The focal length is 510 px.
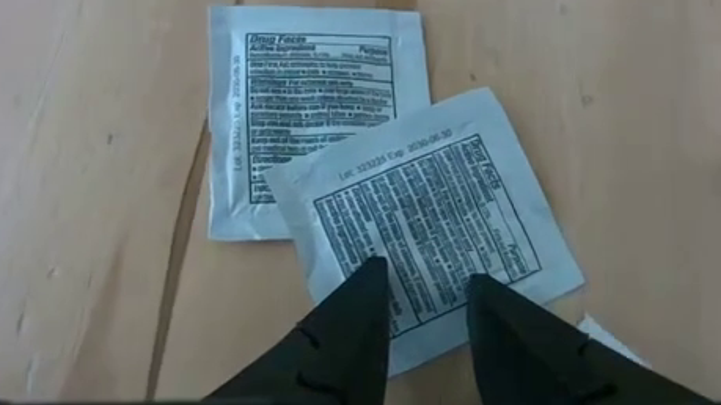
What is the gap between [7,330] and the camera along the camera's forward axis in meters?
0.10

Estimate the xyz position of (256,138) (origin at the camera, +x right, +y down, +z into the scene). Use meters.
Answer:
(-0.022, -0.014, 0.110)

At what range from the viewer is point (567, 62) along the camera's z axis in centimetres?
11.7

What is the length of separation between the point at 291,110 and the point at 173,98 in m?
0.03

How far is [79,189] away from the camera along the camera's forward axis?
0.11 metres

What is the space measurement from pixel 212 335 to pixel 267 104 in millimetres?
50

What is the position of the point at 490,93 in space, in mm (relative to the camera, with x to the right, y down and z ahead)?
(30, -25, 114)

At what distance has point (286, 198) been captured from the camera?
0.352ft

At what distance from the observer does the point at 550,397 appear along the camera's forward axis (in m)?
0.07

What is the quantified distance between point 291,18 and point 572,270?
0.08m

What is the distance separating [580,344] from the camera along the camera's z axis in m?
0.07

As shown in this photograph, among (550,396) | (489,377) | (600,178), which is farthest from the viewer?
(600,178)

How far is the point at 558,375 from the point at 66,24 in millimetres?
122

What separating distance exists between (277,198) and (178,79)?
3.5 centimetres

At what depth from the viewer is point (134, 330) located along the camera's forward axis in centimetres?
10.1

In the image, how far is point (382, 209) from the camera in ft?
0.35

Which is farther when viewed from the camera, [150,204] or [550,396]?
[150,204]

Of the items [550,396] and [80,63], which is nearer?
[550,396]

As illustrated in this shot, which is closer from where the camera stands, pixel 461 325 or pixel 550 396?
pixel 550 396

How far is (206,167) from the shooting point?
10.9 cm

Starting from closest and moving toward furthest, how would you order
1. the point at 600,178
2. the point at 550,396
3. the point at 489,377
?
the point at 550,396 < the point at 489,377 < the point at 600,178

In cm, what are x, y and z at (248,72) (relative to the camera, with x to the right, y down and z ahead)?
(-2.5, -2.9, 11.4)

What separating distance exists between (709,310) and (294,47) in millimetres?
107
